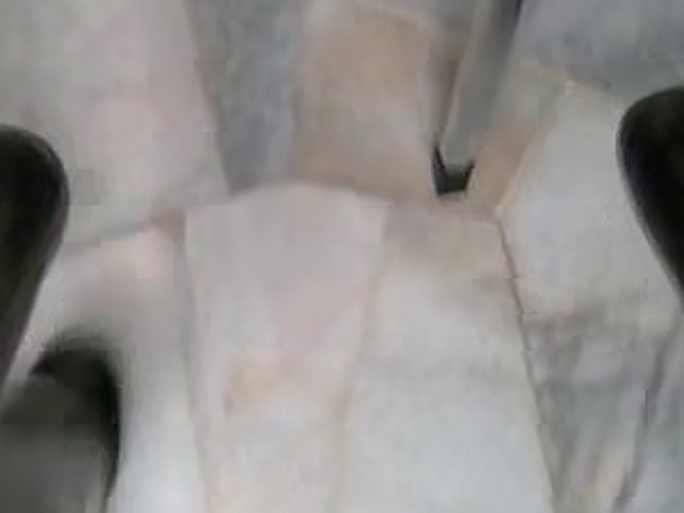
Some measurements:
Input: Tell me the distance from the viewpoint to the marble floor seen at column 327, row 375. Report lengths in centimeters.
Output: 68 cm
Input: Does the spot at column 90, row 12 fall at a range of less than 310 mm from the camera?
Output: Nope
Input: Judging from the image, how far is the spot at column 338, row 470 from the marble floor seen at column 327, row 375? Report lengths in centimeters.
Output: 7 cm
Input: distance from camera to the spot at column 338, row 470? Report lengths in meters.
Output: 0.68 m
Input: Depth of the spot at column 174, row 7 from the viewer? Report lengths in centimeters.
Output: 65 cm
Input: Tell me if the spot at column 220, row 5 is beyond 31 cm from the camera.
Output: Yep
